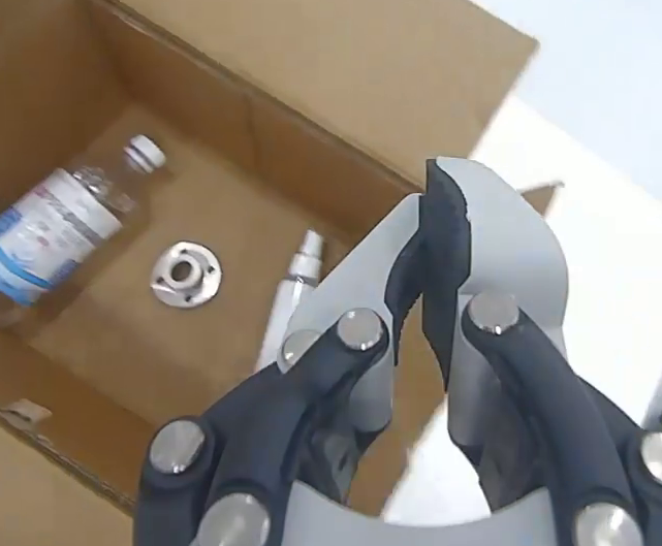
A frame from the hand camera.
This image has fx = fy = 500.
1. Please compute the straight-line distance between point (302,521) and point (235,89). Give it in inches. A rough figure will do. Return JSON.
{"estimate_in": 13}
2. Taking depth into account, what's the distance between point (610,192) and point (119,307) in inches? A rough figure will do. Return JSON.
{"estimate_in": 19}
3. Find the depth of point (613,75). Give it in inches. A rough figure will do. Return JSON.
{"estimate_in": 50}
4. Range to point (302,521) in inches? A rough figure will do. Return JSON.
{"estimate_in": 3}
5. Can you tell how far point (129,379) is from the camera in inches? A rough figure will do. Return JSON.
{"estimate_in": 18}
6. Please report the distance between the lens and point (235,89). Give it in inches. A rough figure will do. Return JSON.
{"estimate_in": 14}
7. Is the gap between the camera and point (117,76) smaller than 10 inches? Return JSON.
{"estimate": false}
8. I want to know how far point (613,75) is from point (117,76). Give it in inches. A rough figure will do. Return JSON.
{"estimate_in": 54}
